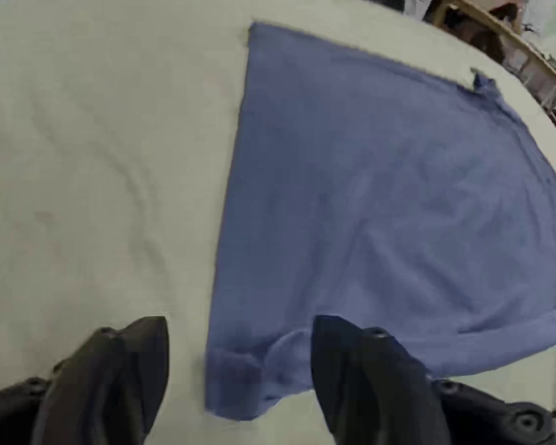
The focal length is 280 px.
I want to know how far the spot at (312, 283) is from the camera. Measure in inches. 7.7 in
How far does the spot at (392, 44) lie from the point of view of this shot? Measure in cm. 49.5 cm
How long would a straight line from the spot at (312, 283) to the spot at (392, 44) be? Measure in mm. 561 mm
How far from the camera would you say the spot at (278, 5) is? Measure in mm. 458 mm
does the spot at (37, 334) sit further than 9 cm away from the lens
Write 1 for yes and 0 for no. 1
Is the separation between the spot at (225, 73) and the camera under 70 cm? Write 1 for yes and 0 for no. 1
